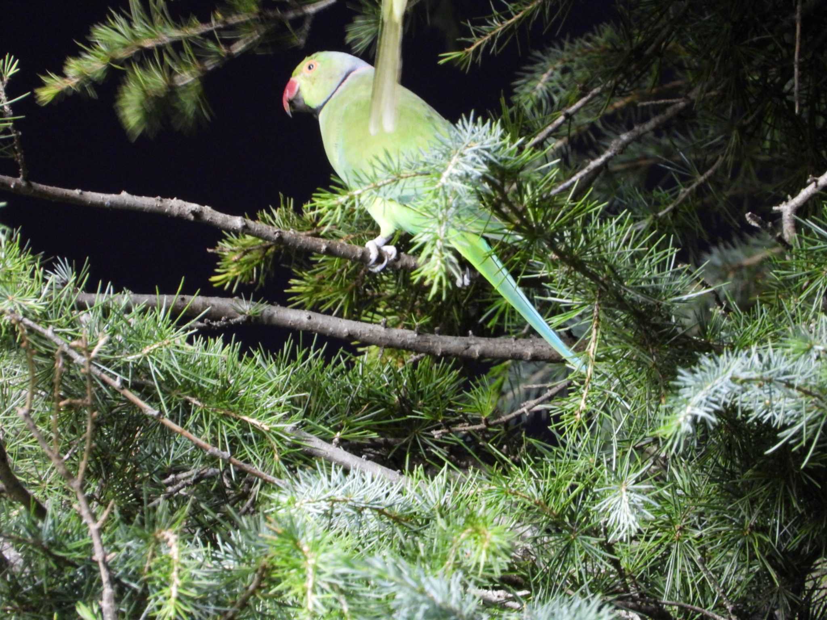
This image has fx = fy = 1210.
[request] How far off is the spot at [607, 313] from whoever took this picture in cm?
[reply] 73.2 cm
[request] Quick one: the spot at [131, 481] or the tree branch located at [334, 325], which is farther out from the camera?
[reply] the tree branch located at [334, 325]
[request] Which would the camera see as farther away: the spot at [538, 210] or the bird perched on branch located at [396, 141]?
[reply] the bird perched on branch located at [396, 141]
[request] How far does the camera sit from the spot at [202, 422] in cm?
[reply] 78.1 cm
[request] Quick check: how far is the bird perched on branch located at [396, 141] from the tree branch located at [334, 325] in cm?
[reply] 20.6 cm
